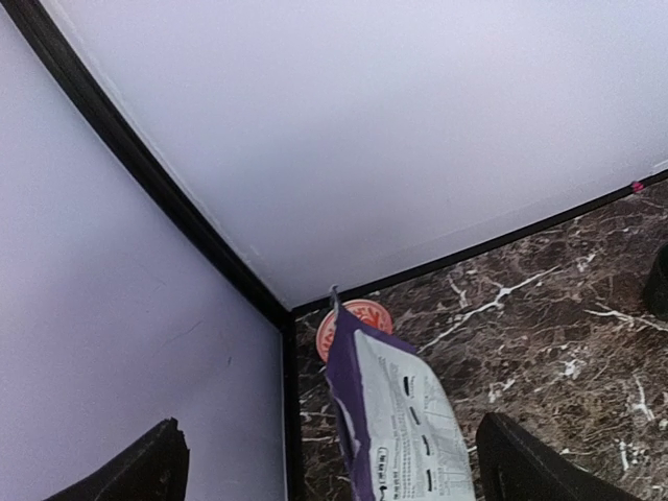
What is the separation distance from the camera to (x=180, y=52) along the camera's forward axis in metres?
0.347

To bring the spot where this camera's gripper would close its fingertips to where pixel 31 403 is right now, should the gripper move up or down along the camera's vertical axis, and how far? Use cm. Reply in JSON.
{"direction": "down", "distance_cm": 6.6}

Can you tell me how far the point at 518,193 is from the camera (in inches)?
20.59

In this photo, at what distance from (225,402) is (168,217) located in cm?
26.8

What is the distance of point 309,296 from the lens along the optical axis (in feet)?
2.187

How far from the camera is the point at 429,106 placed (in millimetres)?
422

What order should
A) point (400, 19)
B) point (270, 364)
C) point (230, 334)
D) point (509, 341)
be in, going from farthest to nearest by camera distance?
point (270, 364), point (230, 334), point (509, 341), point (400, 19)

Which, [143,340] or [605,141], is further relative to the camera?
[605,141]

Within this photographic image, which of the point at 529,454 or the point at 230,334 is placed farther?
the point at 230,334

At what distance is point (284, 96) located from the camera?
402 mm

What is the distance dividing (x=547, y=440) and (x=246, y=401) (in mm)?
419

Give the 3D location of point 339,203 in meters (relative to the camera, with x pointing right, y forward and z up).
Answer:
(0.020, 0.520, 0.072)

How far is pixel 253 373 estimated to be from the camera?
53.6cm

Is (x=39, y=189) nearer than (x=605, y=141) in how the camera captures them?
Yes

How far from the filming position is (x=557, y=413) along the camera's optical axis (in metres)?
0.358

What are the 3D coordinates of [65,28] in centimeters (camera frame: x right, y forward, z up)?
(-31.4, 29.2, 26.9)

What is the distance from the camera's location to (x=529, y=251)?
526 mm

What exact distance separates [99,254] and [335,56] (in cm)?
34.2

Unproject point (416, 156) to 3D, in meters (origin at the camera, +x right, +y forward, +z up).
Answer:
(0.125, 0.470, 0.132)

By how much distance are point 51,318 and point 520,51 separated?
598 mm

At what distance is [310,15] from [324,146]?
172 mm

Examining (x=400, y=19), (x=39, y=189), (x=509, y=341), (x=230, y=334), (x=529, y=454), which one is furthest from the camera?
(x=230, y=334)

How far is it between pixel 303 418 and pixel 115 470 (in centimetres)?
49.1

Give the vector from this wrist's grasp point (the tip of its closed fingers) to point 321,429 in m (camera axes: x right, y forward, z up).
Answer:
(-0.008, 0.392, -0.207)

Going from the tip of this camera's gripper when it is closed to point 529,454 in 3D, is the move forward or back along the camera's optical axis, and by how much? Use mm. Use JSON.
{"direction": "back", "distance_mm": 29}

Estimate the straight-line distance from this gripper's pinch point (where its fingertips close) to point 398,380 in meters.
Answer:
0.200

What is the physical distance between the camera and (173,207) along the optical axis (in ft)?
1.528
